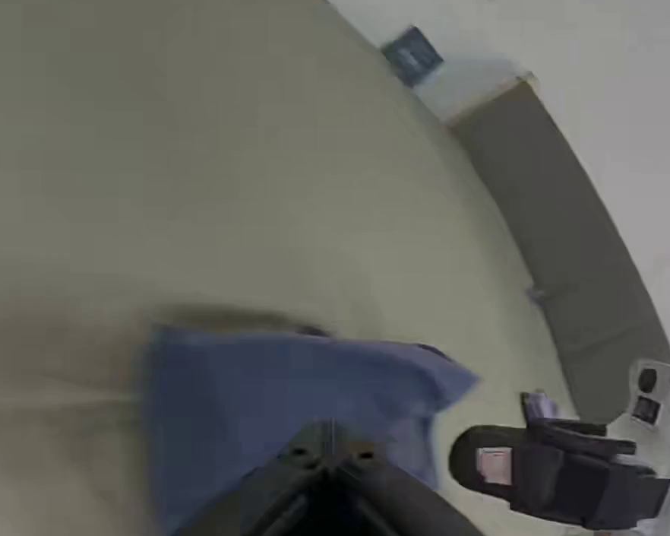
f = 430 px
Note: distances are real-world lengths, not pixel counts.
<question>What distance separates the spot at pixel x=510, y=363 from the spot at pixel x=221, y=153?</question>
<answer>About 0.58 m.</answer>
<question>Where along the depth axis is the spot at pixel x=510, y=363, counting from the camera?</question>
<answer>About 0.67 m.</answer>
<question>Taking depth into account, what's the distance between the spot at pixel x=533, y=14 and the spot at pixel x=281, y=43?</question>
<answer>About 0.99 m.</answer>
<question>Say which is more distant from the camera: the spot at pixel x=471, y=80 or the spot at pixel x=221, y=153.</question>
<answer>The spot at pixel x=471, y=80.</answer>
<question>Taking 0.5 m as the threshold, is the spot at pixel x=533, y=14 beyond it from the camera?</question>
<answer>Yes.</answer>
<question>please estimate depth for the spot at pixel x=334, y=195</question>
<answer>About 0.40 m.</answer>
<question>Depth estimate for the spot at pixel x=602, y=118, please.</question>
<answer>About 1.56 m.</answer>
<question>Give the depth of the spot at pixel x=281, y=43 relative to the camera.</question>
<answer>About 0.48 m.</answer>
